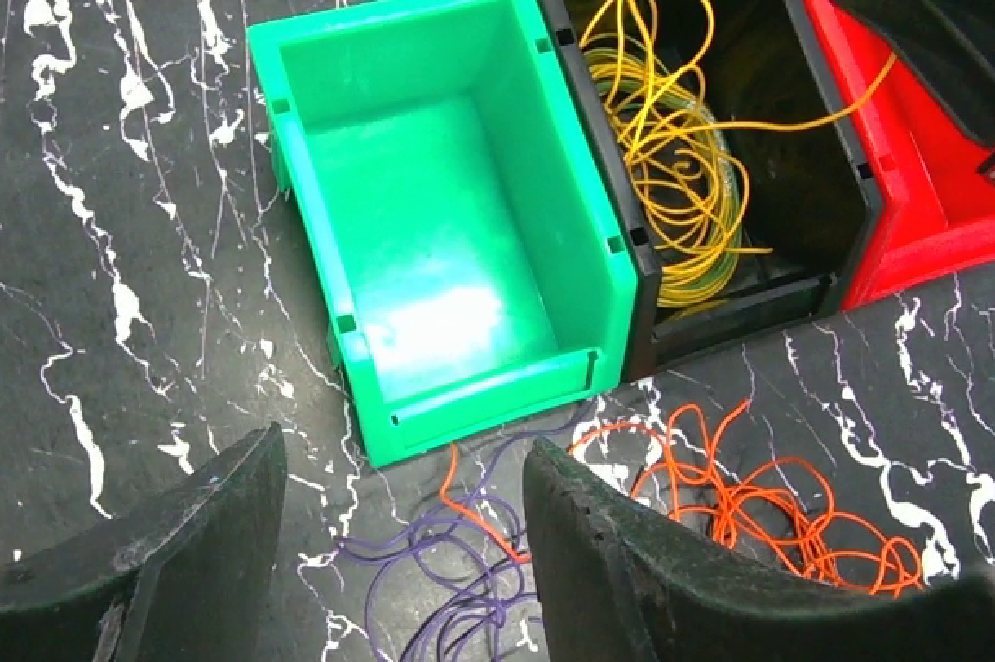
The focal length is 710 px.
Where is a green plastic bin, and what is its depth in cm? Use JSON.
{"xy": [434, 165], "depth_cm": 35.7}
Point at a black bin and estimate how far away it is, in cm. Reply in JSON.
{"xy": [770, 83], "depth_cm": 33.0}
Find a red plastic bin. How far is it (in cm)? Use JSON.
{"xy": [953, 237], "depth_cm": 34.2}
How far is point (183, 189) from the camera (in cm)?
34.2
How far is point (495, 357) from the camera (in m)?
0.347
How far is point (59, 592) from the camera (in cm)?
6.5
